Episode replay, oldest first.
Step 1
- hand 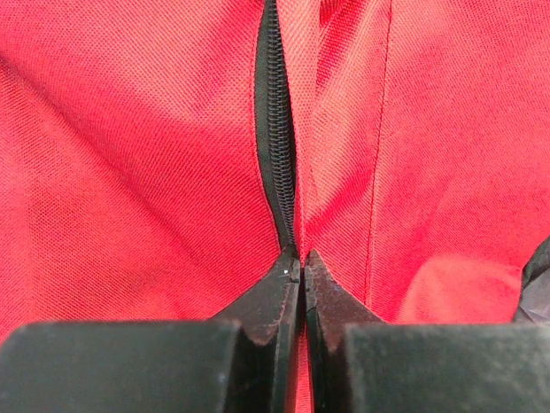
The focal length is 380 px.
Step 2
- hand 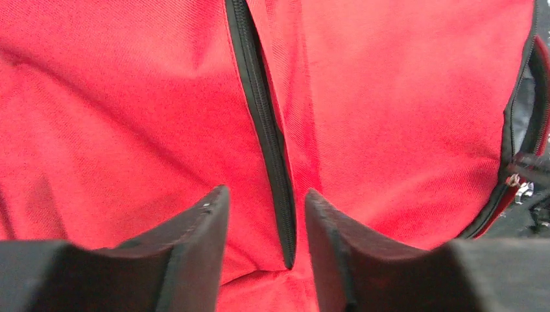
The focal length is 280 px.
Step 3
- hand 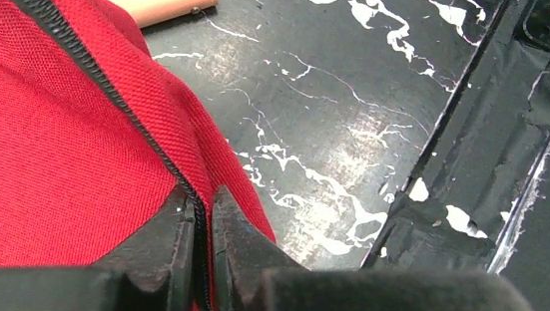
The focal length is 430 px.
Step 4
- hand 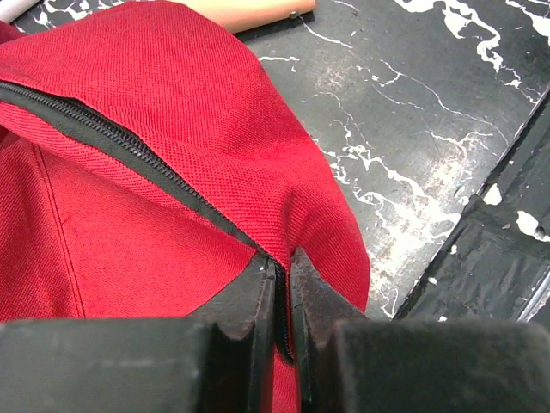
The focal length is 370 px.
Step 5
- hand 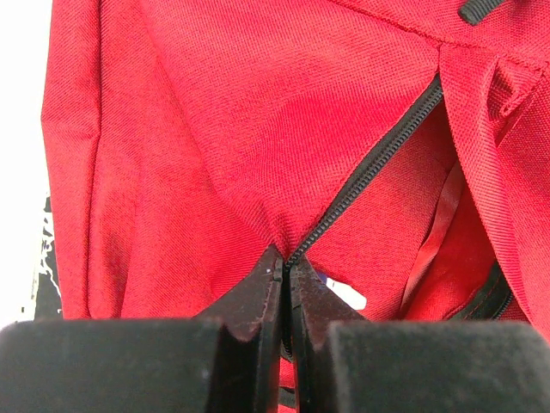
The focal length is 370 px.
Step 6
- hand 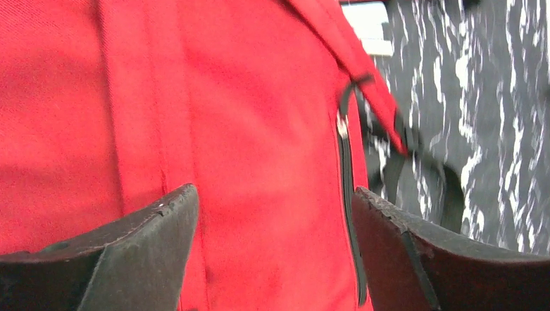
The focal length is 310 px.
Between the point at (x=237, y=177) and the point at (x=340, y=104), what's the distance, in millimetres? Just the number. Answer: 102
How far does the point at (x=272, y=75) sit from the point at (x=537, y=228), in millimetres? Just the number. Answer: 559
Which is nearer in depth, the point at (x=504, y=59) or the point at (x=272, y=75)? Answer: point at (x=272, y=75)
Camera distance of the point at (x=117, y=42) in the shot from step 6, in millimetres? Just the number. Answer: 160
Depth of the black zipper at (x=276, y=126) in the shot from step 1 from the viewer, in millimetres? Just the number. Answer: 142
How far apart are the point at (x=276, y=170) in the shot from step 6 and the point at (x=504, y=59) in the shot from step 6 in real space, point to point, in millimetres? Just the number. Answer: 465
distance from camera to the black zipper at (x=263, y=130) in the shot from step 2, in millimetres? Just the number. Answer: 198
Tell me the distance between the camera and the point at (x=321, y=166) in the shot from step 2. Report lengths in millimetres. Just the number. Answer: 218
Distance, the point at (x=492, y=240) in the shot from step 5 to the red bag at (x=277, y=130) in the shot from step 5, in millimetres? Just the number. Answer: 95
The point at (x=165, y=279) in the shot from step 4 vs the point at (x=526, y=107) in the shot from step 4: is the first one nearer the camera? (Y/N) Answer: Y.
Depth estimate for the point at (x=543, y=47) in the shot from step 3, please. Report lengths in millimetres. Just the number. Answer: 316
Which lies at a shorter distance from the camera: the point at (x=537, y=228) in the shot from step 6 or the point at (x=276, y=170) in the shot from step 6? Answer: point at (x=276, y=170) in the shot from step 6
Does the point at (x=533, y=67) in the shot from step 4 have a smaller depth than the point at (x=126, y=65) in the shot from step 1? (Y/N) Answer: N.
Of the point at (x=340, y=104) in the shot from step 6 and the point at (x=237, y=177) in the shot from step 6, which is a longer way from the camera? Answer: point at (x=340, y=104) in the shot from step 6
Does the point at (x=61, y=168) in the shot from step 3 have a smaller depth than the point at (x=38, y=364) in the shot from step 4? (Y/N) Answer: N.
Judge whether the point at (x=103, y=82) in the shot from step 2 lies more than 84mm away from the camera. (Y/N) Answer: Y.
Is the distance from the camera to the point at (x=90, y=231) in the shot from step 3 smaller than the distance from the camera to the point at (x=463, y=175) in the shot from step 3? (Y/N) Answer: Y.
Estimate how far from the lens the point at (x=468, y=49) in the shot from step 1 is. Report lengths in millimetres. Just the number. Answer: 178
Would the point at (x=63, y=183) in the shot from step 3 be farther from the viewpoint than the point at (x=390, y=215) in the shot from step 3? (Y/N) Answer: N.
